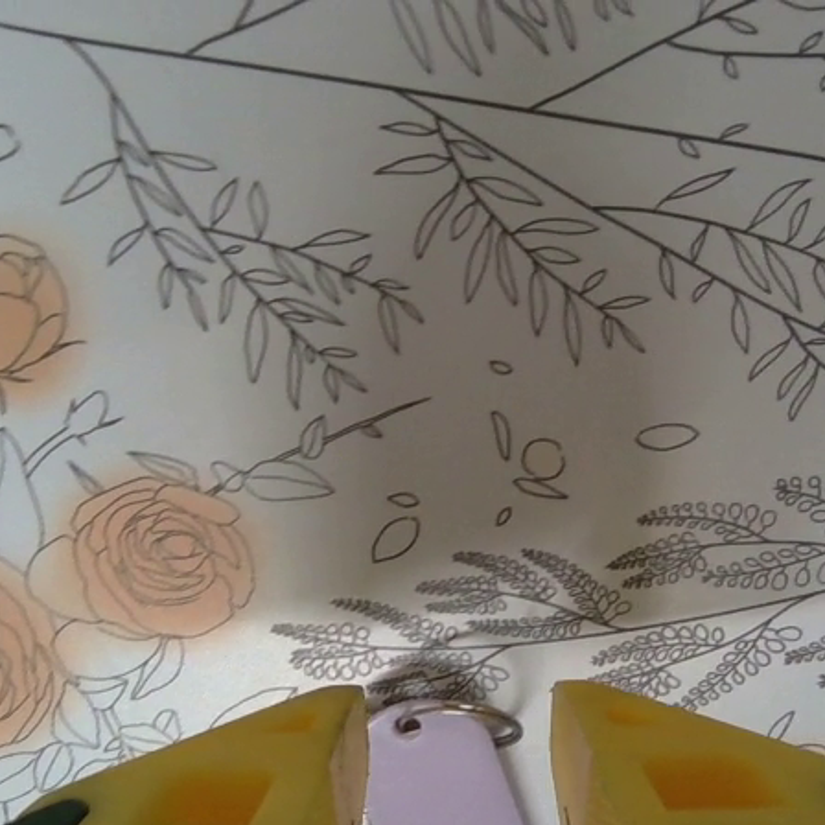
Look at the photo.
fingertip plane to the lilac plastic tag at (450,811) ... 0.9 centimeters
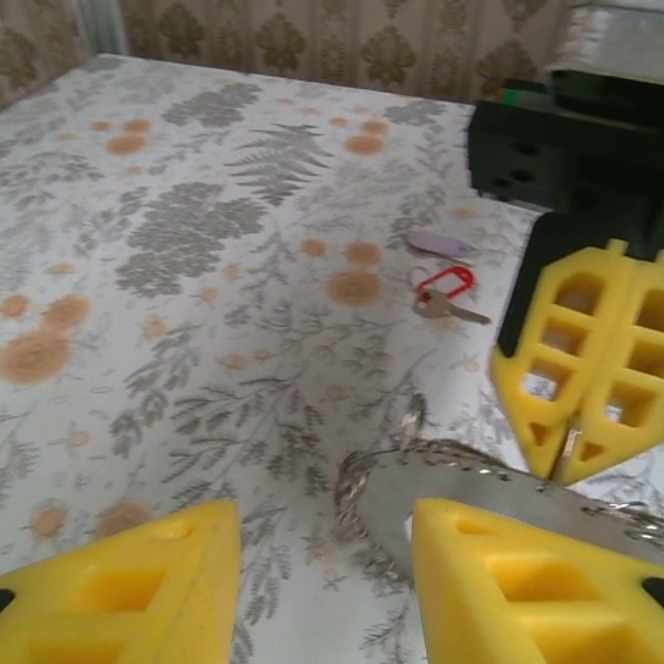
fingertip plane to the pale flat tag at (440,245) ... 35.1 centimeters
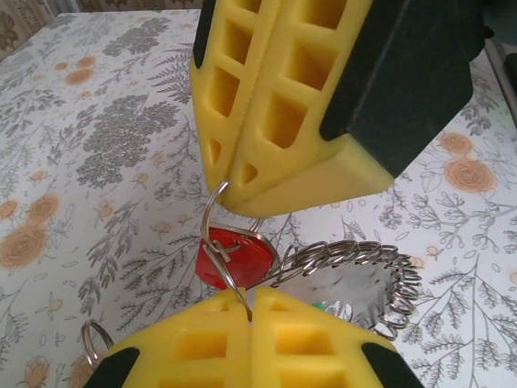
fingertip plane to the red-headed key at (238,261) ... 2.1 centimeters
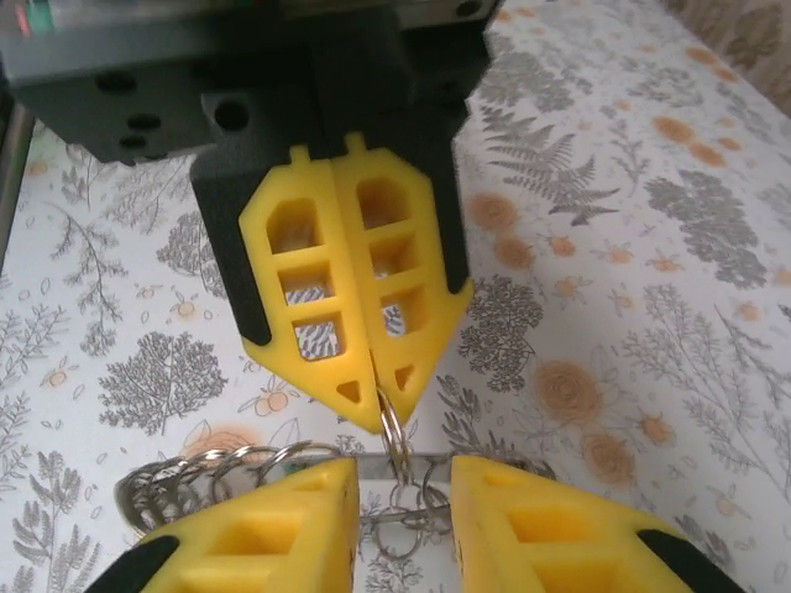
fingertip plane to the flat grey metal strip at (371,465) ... 11.4 centimeters
